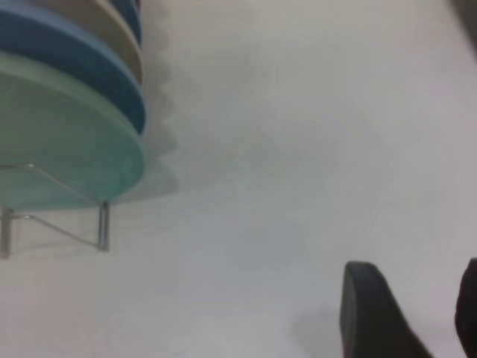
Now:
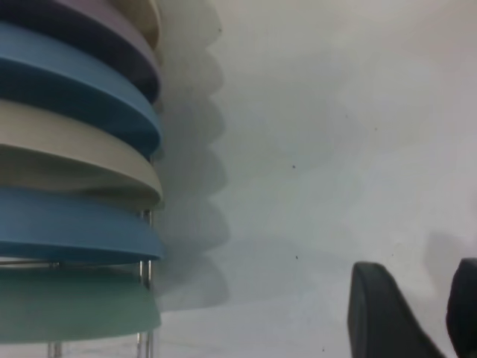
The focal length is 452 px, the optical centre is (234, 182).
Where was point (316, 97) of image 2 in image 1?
[243, 55]
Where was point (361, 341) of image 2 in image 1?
on the gripper
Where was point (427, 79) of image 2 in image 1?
[314, 48]
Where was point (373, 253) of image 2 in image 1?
[285, 151]
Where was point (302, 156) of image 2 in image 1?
[234, 91]
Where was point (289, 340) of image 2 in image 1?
[227, 213]
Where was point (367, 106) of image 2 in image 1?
[277, 62]
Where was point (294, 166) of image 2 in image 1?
[228, 98]
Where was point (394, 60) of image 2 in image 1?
[293, 37]
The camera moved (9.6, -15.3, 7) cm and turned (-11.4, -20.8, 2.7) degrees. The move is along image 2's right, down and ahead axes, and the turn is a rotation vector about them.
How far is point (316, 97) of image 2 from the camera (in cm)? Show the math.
Same point in image 1: (243, 55)
Lens distortion: small
With the camera's turn undone = (243, 55) rotated by (11.4, 20.8, -2.7) degrees = (415, -70)
Disparity in y = -70 - 97 = -167 px
Pixels from centre = -70 - 182 = -252 px
Depth = (focal length * move down - pixels from centre * move ahead) / disparity = (452 * (-15.3) - (-252) * 7) / (-167) = (-6915.6 - (-1764)) / (-167) = -5151.6 / (-167) = 30.8 cm
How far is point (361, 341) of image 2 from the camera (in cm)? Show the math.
Same point in image 1: it moves with the camera, so can't triangulate
Depth by eye ~ 10.9 cm
